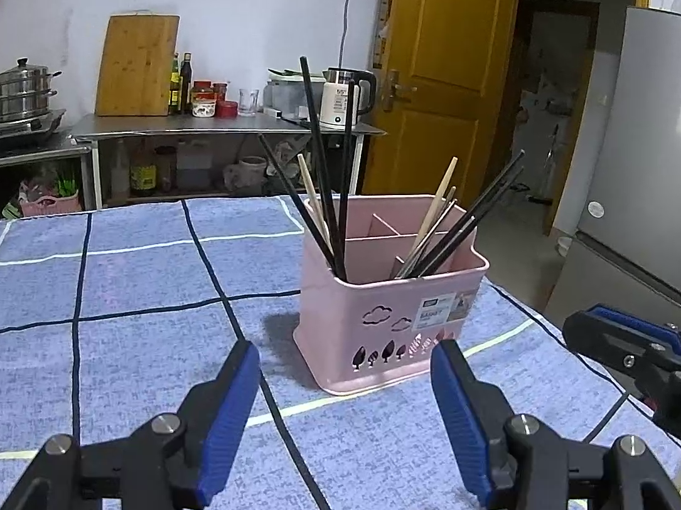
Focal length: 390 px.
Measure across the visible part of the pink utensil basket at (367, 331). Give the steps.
Actual size ≈ 17.1 cm
Opposite edges: (389, 195), (392, 380)
Apparent size = √((392 - 389)² + (380 - 195)²) = 185 px
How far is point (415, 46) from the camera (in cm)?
152.4
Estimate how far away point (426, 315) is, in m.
0.316
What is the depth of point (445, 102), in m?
1.745
